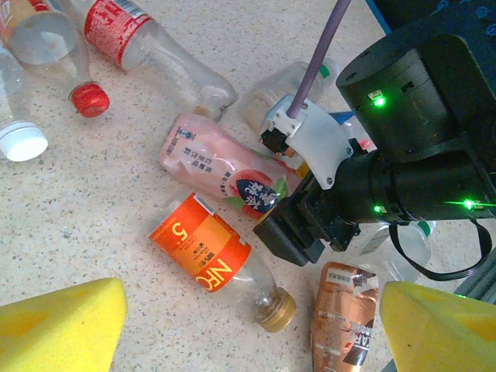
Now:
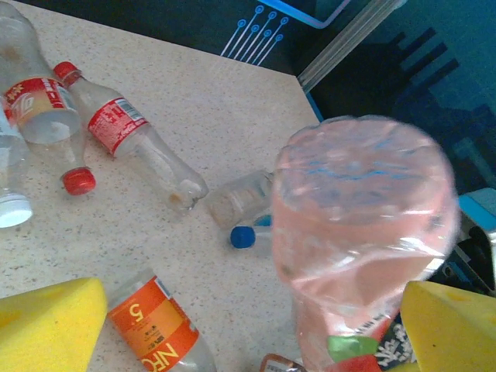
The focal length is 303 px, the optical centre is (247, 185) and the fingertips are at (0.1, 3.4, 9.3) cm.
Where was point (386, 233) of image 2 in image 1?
out of view
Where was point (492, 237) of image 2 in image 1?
out of view
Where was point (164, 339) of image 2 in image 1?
[215, 256]
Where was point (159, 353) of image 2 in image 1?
[212, 270]
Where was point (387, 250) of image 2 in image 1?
out of view
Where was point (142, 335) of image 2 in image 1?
[190, 254]
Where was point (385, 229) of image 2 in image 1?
out of view
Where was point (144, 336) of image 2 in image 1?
[193, 254]
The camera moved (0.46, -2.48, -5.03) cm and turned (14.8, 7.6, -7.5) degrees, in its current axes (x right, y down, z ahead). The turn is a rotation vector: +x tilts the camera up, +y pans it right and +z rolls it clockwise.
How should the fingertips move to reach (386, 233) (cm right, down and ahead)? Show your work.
In image 1: out of view, so can't triangulate
Estimated depth ≈ 10.1 cm
Right of the camera = (x − centre x) × depth ÷ focal length = (386 − 247) × 10.1 ÷ 303 = 4.6 cm
Down from the camera = (y − centre y) × depth ÷ focal length = (233 − 185) × 10.1 ÷ 303 = 1.6 cm
From the fingertips = (right, down, depth) − fingertips = (4.6, 1.6, 10.1) − (0.1, 3.4, 9.3) = (4.5, -1.8, 0.8) cm
Would closing now pinch that exact spot? no
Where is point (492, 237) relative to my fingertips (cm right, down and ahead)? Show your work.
In image 1: out of view, so can't triangulate
Estimated depth ≈ 15.3 cm
Right of the camera = (x − centre x) × depth ÷ focal length = (492 − 247) × 15.3 ÷ 303 = 12.4 cm
Down from the camera = (y − centre y) × depth ÷ focal length = (237 − 185) × 15.3 ÷ 303 = 2.6 cm
From the fingertips = (right, down, depth) − fingertips = (12.4, 2.6, 15.3) − (0.1, 3.4, 9.3) = (12.3, -0.8, 6.0) cm
Would closing now pinch that exact spot? no
